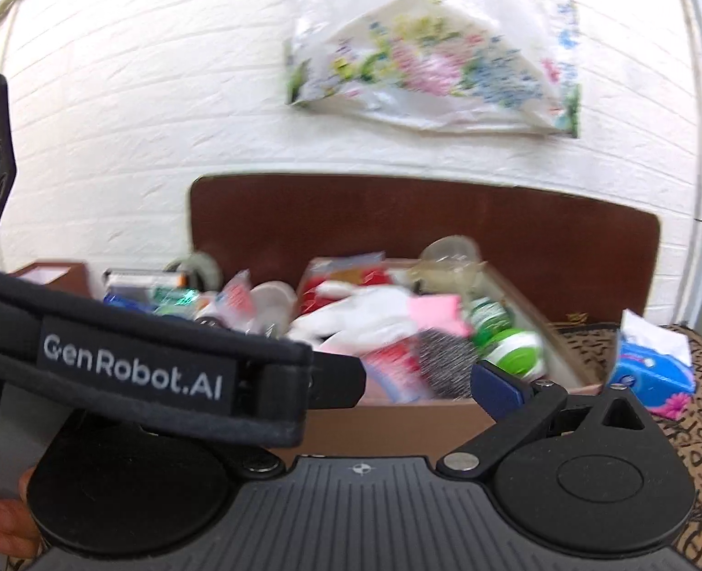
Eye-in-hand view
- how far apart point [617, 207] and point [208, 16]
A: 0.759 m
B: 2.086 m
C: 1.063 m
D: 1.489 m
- A
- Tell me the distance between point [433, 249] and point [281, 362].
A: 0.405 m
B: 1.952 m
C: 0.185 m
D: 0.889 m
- A
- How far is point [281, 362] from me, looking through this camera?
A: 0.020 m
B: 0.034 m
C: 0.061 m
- C
